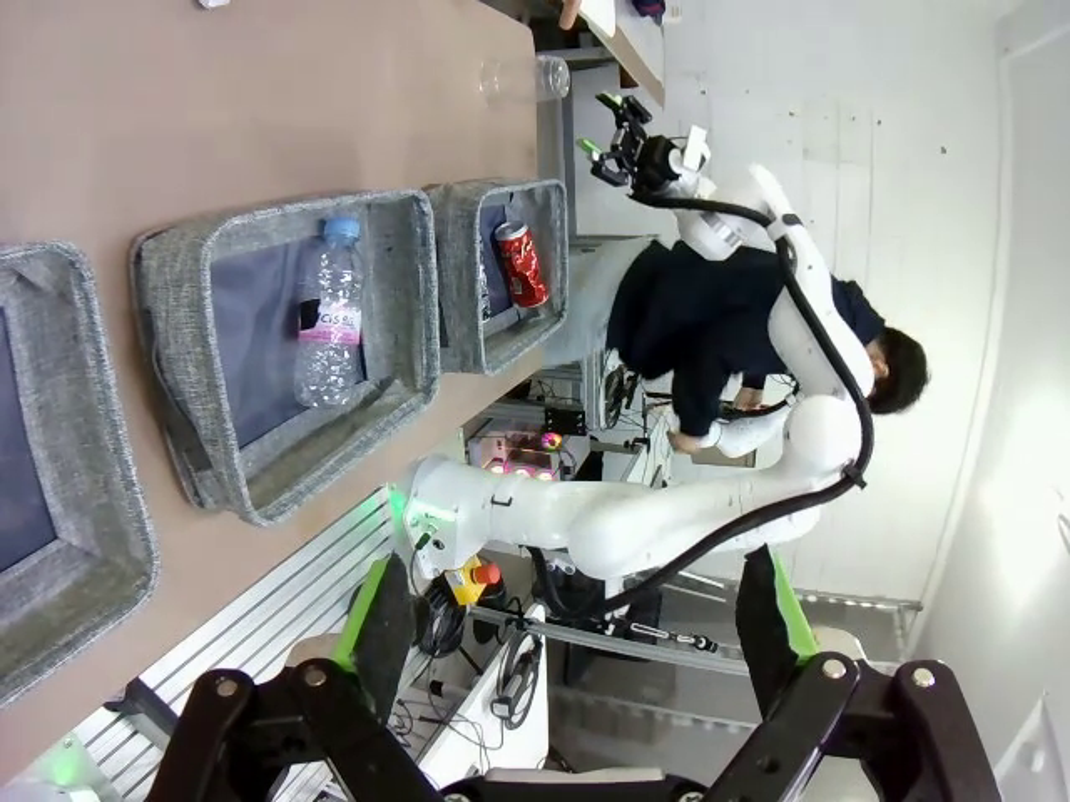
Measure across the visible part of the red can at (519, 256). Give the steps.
Actual span ≈ 13.2 cm
Endpoints: (510, 223), (533, 307)
Span in pixels = √((533 − 510)² + (307 − 223)²) = 87 px
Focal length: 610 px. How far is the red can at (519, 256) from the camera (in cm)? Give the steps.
Distance = focal length × actual span / span in pixels = 610 × 13.2 / 87 = 92.6 cm
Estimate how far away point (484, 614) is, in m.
1.218
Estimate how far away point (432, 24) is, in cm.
62.7
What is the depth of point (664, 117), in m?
3.219
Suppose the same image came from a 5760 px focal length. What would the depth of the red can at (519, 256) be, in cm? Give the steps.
Distance = focal length × actual span / span in pixels = 5760 × 13.2 / 87 = 873.9 cm
